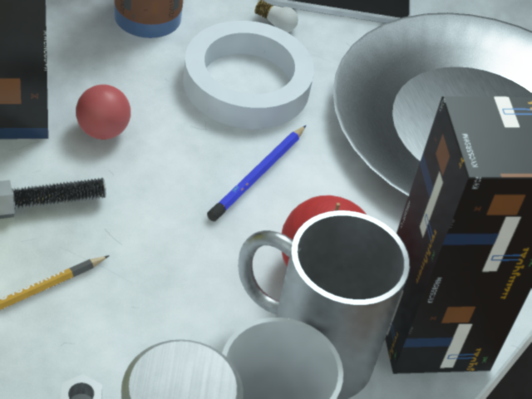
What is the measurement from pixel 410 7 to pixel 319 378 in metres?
0.455

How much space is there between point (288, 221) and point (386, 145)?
152 millimetres

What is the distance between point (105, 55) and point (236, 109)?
0.133m

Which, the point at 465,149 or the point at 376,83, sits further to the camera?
the point at 376,83

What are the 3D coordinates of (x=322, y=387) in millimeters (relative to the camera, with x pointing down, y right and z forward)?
(117, 35, 703)

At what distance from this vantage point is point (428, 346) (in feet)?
2.479

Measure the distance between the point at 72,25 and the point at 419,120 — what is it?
0.309 meters

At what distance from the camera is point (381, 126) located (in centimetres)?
92.9

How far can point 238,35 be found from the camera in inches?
37.89

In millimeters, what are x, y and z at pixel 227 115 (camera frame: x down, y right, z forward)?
(-68, -31, 911)

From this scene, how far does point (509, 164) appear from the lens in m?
0.641

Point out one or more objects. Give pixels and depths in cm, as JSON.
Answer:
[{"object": "bulb", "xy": [278, 16], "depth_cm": 99.2}, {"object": "pencil", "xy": [253, 175], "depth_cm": 87.3}]

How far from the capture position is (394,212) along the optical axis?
879 millimetres

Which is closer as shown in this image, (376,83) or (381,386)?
(381,386)

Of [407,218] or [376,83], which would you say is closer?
[407,218]

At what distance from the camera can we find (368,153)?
892mm

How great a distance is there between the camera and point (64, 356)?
75.3 cm

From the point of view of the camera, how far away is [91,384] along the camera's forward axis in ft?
2.382
